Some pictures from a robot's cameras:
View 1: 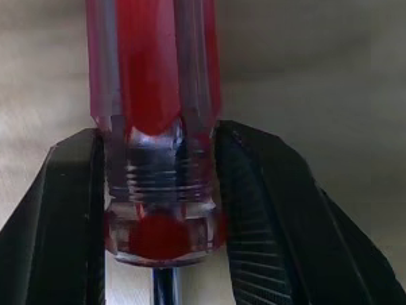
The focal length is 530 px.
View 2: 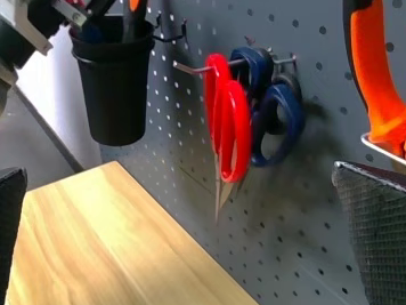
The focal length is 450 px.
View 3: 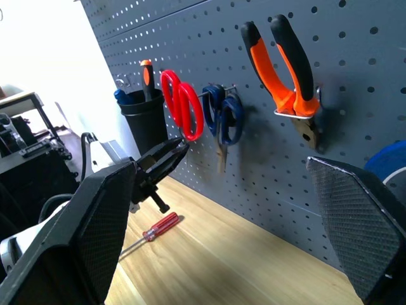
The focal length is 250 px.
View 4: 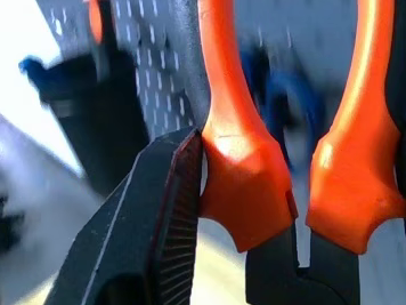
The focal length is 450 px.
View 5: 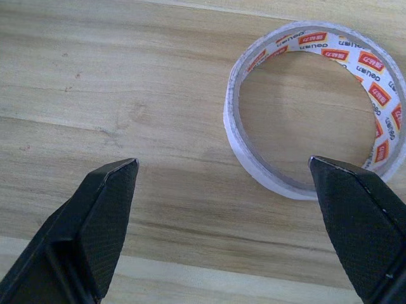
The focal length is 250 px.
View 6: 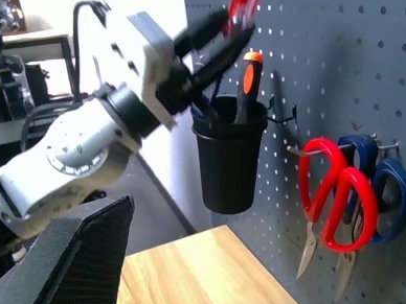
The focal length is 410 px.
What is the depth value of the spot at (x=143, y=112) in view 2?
~46.1cm
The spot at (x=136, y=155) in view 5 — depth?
~13.1cm
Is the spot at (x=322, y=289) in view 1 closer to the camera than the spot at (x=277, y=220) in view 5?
yes
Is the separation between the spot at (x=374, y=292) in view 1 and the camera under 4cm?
no
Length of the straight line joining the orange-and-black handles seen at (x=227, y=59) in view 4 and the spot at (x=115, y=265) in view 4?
~4.6cm
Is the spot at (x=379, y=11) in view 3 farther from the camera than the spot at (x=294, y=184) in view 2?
no
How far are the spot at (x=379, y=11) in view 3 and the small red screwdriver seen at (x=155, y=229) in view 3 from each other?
~50.8cm
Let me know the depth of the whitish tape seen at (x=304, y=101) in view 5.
~14.0cm
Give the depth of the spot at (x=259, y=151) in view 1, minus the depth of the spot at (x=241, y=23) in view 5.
-6.6cm
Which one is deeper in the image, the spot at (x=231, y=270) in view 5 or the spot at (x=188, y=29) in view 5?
the spot at (x=188, y=29) in view 5
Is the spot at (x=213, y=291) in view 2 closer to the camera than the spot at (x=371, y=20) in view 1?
no
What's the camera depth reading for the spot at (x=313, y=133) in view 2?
~33.3cm
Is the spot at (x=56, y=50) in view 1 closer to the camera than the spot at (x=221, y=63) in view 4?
no
